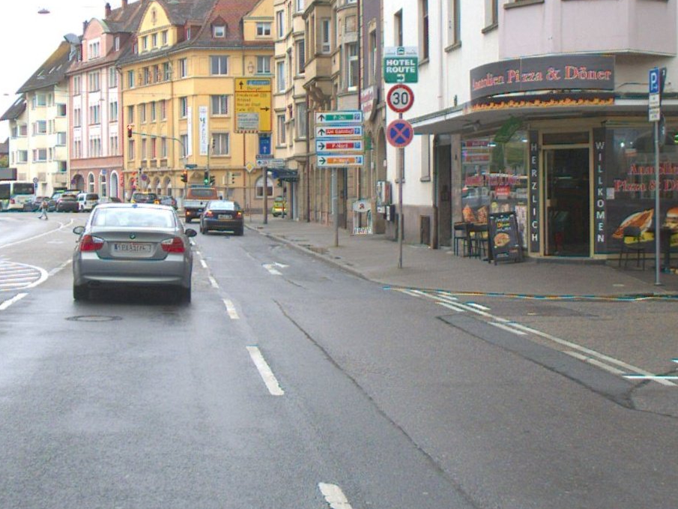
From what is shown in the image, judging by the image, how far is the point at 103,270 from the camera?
1639cm

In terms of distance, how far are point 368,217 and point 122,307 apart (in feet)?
99.8

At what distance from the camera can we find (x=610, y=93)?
22872 mm

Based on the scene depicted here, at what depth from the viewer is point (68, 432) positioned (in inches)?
303

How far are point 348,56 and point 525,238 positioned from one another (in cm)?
2348

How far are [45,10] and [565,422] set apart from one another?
39.5 m

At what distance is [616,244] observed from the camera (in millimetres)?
24377

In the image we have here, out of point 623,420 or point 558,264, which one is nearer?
point 623,420

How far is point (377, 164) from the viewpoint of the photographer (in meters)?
44.1

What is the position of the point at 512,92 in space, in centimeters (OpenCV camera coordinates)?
(375, -336, 2663)

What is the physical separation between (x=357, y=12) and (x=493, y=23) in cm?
1916

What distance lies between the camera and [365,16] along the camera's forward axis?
45.8m

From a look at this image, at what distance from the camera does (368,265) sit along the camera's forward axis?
27.0 metres

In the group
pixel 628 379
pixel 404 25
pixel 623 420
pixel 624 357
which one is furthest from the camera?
pixel 404 25

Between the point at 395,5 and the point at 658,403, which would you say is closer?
the point at 658,403

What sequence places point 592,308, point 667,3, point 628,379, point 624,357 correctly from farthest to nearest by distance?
point 667,3, point 592,308, point 624,357, point 628,379

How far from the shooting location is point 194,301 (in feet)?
56.5

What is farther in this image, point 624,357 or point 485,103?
point 485,103

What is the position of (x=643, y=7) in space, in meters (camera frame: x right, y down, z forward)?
(5.81, -4.51, 23.56)

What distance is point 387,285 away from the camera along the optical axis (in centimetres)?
2214

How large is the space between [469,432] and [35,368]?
164 inches

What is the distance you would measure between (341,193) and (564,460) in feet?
155

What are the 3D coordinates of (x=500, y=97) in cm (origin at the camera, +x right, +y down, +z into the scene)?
(361, -338, 2754)
